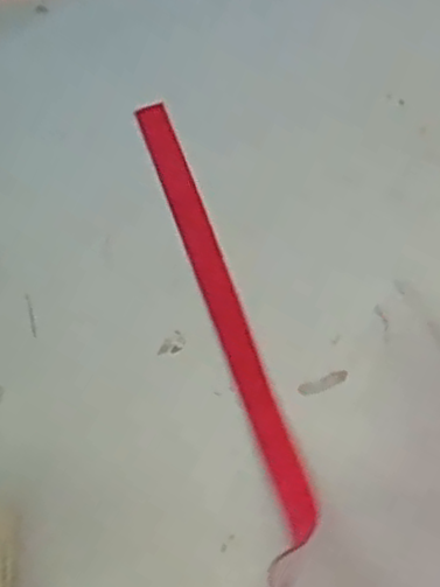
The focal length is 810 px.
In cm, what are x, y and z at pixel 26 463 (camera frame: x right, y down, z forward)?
(-8.4, 7.4, 35.1)

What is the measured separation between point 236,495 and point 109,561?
0.06m

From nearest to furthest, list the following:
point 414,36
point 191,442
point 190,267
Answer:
1. point 191,442
2. point 190,267
3. point 414,36

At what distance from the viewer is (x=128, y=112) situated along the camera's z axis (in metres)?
0.42

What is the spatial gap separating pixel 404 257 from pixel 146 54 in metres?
0.17

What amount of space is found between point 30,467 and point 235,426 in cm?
9.0

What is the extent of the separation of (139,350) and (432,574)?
0.523 ft

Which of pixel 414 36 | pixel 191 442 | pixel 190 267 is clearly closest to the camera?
pixel 191 442

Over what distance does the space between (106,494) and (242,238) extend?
0.13 meters

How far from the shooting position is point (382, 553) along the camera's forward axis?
1.050 feet

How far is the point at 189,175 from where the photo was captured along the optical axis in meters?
0.40

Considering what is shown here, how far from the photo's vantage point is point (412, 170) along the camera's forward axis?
0.39 meters

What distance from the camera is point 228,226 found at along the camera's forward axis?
0.39 m

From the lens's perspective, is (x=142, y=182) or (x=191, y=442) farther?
(x=142, y=182)

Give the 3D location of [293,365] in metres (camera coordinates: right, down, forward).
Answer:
(0.033, 0.033, 0.362)

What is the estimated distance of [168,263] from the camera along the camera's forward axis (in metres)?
0.39

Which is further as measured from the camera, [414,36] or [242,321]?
[414,36]

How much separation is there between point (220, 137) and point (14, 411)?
0.548 ft

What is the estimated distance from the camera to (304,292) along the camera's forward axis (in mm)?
375

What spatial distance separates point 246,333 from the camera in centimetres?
36.8

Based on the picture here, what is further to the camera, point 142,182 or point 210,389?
point 142,182

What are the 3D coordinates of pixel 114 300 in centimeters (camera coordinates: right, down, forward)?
(-4.8, 0.4, 37.9)

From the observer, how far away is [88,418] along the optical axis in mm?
358
